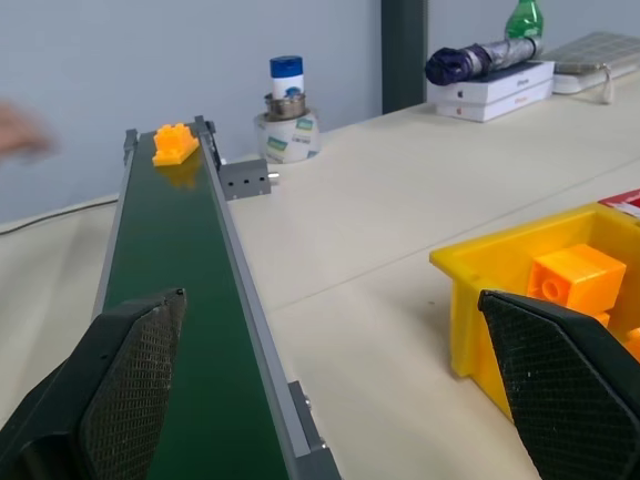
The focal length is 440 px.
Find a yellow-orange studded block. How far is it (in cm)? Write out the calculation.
Position in the image: (175, 143)
Edges: (155, 144), (197, 144)
Size in pixels = 197 - 155 = 42 px
Actual size ≈ 4.9 cm
Depth = focal length * actual size / size in pixels = 440 * 4.9 / 42 = 51.3 cm
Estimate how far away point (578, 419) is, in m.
0.068
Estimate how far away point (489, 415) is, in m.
0.240
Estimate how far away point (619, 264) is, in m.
0.250
